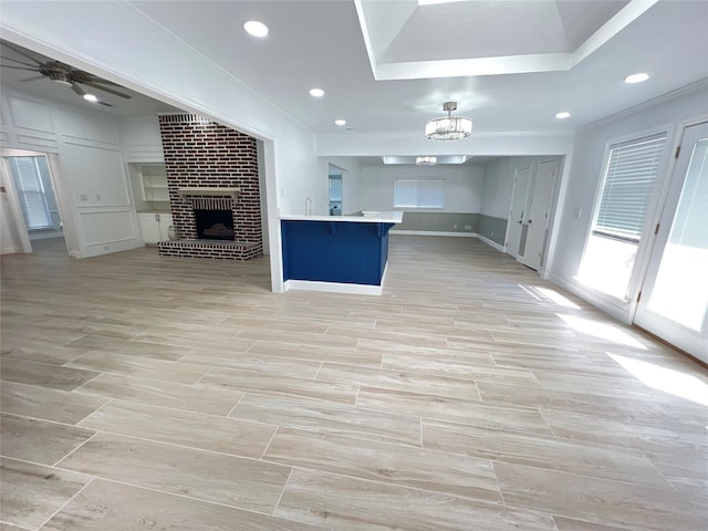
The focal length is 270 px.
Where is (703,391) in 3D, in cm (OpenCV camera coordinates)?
(264, 95, 207)

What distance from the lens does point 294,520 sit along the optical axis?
1189 millimetres

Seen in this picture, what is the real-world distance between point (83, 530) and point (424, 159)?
6.91 m

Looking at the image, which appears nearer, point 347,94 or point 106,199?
point 347,94

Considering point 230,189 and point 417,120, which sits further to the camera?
point 230,189

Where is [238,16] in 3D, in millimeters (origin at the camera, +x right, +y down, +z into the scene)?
(-745, -1608, 1768)

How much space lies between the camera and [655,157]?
3033 mm

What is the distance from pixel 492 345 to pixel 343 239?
226 centimetres

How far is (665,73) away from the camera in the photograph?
238 cm

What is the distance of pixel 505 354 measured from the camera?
2482 millimetres

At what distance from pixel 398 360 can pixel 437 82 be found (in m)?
2.65

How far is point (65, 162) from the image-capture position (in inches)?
213

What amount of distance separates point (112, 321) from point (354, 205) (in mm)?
7494

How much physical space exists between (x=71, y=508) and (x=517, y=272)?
6077 mm

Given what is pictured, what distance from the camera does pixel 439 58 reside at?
2.47m

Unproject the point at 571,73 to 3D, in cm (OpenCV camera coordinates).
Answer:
(193, -170, 244)

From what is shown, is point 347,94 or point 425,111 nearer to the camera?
point 347,94

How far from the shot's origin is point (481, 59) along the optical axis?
2.43 metres

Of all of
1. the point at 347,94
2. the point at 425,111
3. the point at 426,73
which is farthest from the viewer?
the point at 425,111

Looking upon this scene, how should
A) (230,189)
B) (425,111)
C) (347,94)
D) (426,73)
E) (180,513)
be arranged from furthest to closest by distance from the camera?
(230,189)
(425,111)
(347,94)
(426,73)
(180,513)

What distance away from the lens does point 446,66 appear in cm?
250

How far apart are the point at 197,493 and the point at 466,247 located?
7.85m

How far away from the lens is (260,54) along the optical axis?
2238 millimetres
